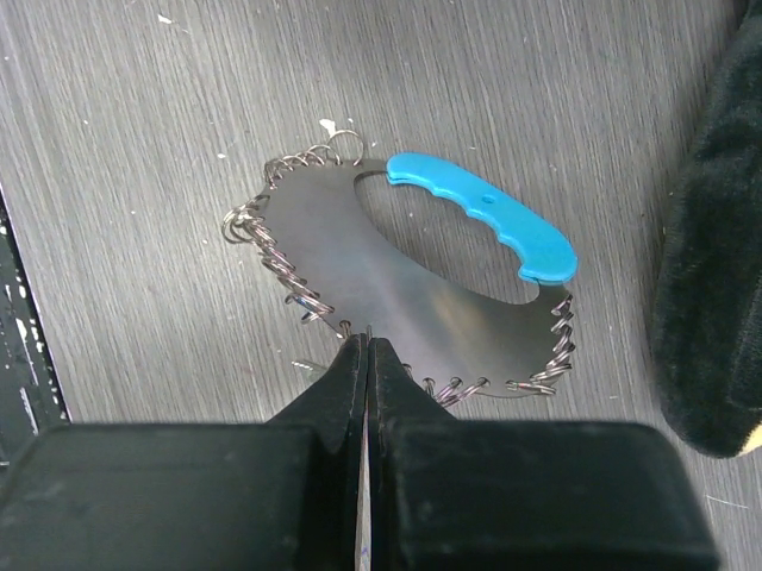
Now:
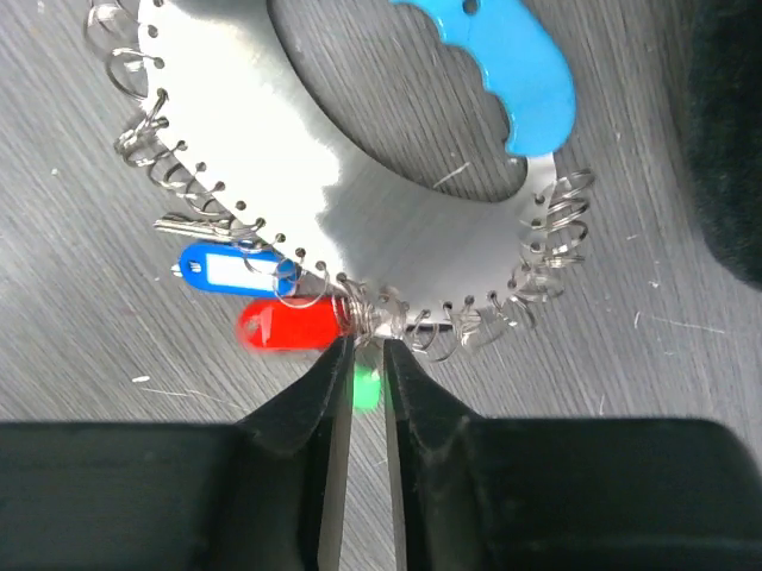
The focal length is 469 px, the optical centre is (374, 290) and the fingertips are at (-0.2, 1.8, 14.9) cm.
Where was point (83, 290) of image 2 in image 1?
[221, 346]
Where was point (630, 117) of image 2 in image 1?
[619, 318]
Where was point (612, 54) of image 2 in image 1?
[612, 278]
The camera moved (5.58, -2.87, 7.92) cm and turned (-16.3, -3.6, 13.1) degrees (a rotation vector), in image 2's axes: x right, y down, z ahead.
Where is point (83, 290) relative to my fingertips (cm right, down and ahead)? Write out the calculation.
Same point in image 1: (221, 346)
Lens distortion: small
Corrected for the turn = (221, 346) rotated by (16.3, 3.6, -13.1) degrees = (254, 242)
Shift in x = 254 - 83 = 171 px
Pixels from centre = 254 - 374 = -120 px
Depth = (focal length × move right - pixels from centre × move ahead) / shift = (469 × 5.58 - (-120) × 7.92) / 171 = (2617.02 - (-950.4)) / 171 = 3567.42 / 171 = 20.9 cm
Right of the camera = (x - centre x) × depth / focal length = (83 - 374) × 20.9 / 469 = -13.0 cm
Down from the camera = (y - centre y) × depth / focal length = (290 - 290) × 20.9 / 469 = 0.0 cm
Offset = (right, down, depth) - fingertips = (-13.0, 0.0, 20.9) - (-0.2, 1.8, 14.9) = (-12.8, -1.8, 6.0) cm
Between the fingers? no
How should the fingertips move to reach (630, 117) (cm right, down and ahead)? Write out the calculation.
Same point in image 1: (619, 318)
Lens distortion: small
Corrected for the turn = (619, 318) rotated by (16.3, 3.6, -13.1) degrees = (653, 117)
Shift in x = 653 - 630 = 23 px
Pixels from centre = 653 - 374 = 279 px
Depth = (focal length × move right - pixels from centre × move ahead) / shift = (469 × 5.58 - 279 × 7.92) / 23 = (2617.02 - 2209.68) / 23 = 407.34 / 23 = 17.7 cm
Right of the camera ≈ 9.7 cm
Down from the camera ≈ -6.7 cm
Offset = (right, down, depth) - fingertips = (9.7, -6.7, 17.7) - (-0.2, 1.8, 14.9) = (9.9, -8.5, 2.8) cm
Between the fingers? no
